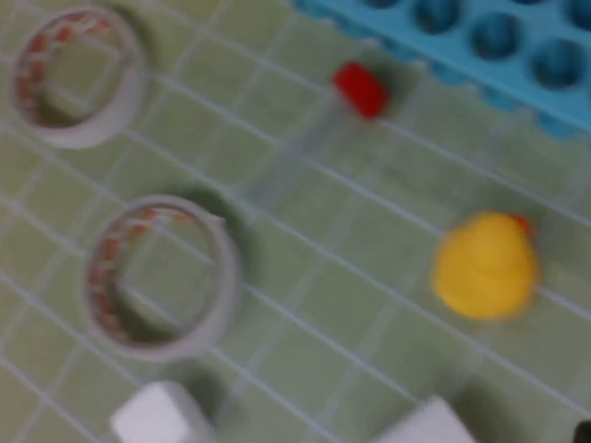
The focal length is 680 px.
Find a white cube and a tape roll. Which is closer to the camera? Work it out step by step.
White cube: at (160, 425), depth ≈ 34.3 cm
Tape roll: at (88, 133), depth ≈ 41.9 cm
Compare the depths: 34.3 < 41.9
Closer: white cube
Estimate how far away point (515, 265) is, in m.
0.307
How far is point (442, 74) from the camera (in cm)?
37.6
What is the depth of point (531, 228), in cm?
34.5
